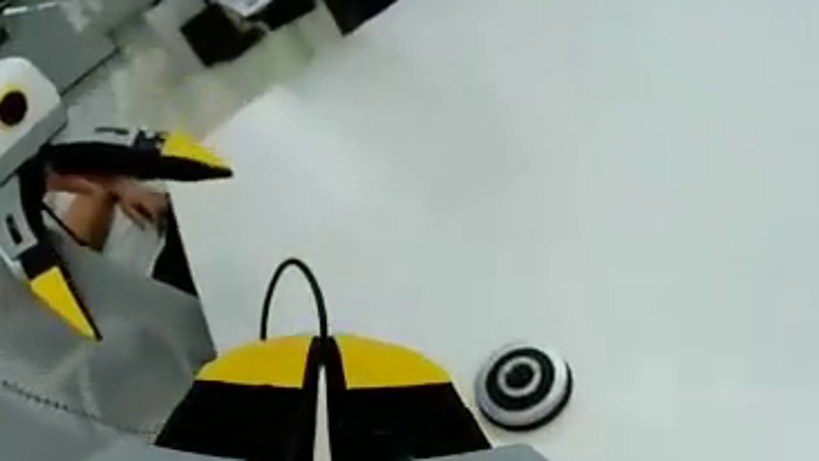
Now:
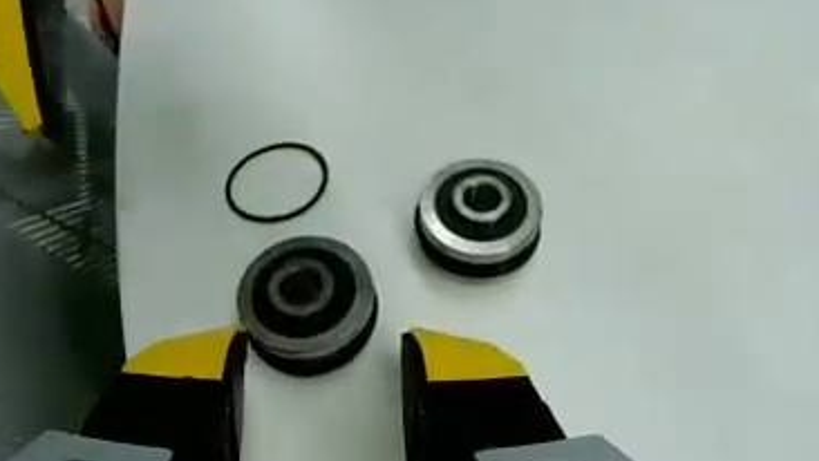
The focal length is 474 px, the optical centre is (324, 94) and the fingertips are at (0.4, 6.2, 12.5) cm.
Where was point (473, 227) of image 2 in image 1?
[516, 400]
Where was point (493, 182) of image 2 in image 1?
[526, 361]
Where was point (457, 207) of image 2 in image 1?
[502, 389]
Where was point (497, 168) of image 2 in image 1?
[528, 347]
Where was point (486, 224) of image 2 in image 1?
[526, 396]
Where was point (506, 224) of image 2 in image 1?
[541, 392]
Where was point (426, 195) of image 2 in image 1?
[479, 382]
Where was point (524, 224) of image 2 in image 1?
[555, 386]
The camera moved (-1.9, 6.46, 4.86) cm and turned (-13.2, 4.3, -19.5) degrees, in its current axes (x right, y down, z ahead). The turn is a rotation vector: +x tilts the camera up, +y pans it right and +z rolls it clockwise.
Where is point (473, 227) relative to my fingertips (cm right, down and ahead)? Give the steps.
Match in image 1: (516, 400)
Lens distortion: too large to triangulate
Depth by eye ≈ 13.9 cm
Right of the camera ≈ 4.7 cm
Down from the camera ≈ 4.1 cm
Offset = (right, down, depth) - fingertips = (4.7, 4.1, 13.9) - (0.4, 6.2, 12.5) = (4.3, -2.1, 1.4) cm
Between the fingers? no
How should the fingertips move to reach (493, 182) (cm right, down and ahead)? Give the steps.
Match in image 1: (526, 361)
Lens distortion: too large to triangulate
Depth by eye ≈ 14.9 cm
Right of the camera ≈ 5.6 cm
Down from the camera ≈ 2.9 cm
Offset = (right, down, depth) - fingertips = (5.6, 2.9, 14.9) - (0.4, 6.2, 12.5) = (5.2, -3.3, 2.4) cm
Between the fingers? no
